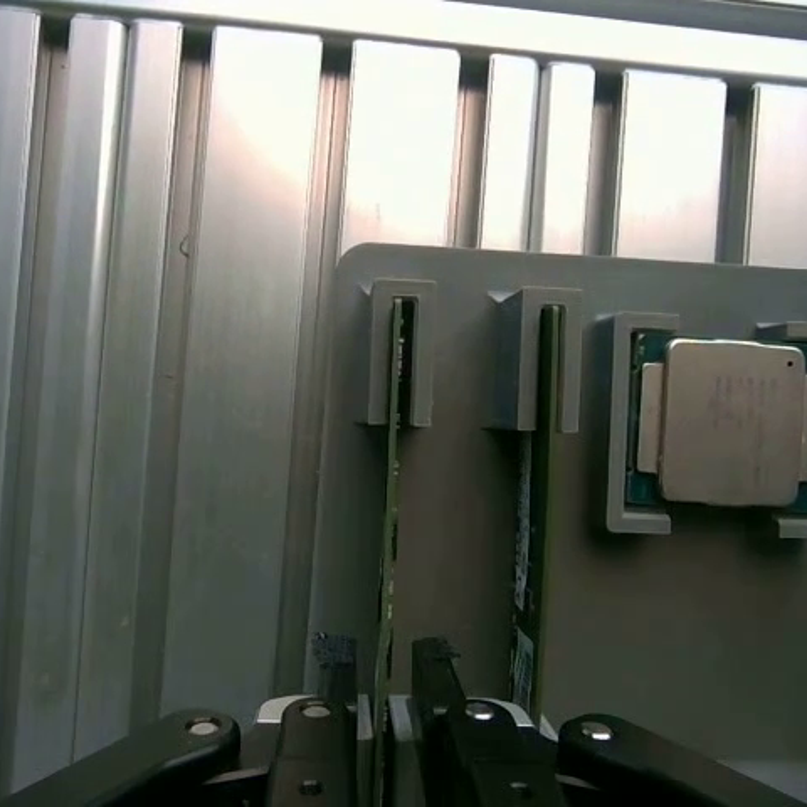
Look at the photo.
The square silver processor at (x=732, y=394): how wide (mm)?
around 38 mm
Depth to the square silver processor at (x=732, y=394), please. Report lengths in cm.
around 17.1 cm
